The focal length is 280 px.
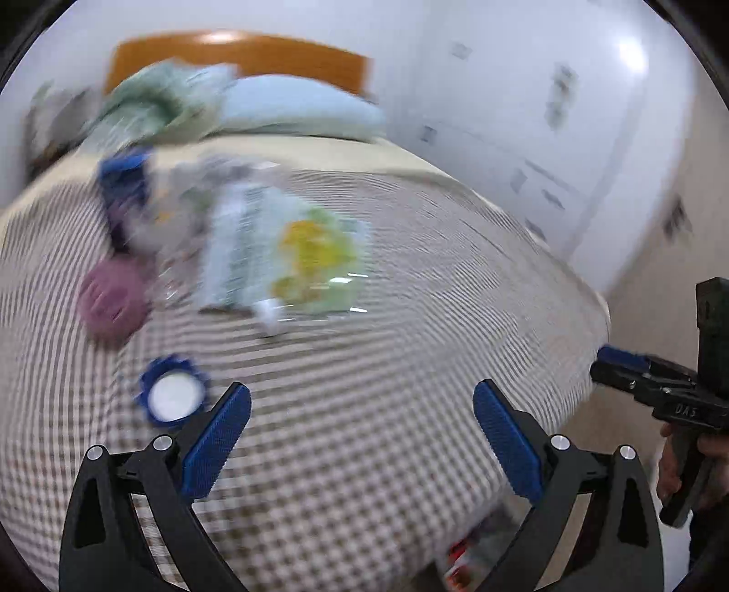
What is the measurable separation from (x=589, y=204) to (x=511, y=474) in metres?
1.506

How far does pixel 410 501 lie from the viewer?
0.525 ft

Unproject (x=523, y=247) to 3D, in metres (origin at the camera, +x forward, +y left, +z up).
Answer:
(0.689, -0.461, 0.163)

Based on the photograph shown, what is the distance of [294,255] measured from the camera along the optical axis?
0.249 meters

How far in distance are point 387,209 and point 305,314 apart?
1.287 ft

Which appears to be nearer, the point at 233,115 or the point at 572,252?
the point at 233,115

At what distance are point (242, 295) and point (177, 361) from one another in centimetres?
8.7

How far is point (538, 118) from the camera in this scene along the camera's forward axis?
1.038m

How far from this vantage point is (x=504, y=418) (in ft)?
0.268

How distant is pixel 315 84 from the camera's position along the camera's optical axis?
3.394 ft

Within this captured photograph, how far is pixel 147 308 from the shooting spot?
20.6 cm

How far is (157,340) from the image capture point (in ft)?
0.629

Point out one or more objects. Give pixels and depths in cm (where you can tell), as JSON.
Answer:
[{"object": "checked bed", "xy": [365, 456], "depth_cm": 17.9}, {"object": "wooden headboard", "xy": [237, 53]}, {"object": "blue cap", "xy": [171, 399], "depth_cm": 15.2}, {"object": "blue box", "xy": [123, 182]}]

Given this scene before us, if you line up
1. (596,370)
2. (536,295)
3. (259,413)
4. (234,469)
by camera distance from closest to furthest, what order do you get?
(234,469), (259,413), (596,370), (536,295)

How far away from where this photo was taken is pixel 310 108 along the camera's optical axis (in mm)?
981

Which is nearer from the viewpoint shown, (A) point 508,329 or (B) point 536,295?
(A) point 508,329

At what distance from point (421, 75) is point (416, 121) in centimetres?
42.5

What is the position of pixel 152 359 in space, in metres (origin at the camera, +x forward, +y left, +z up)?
(0.177, 0.167, -0.043)
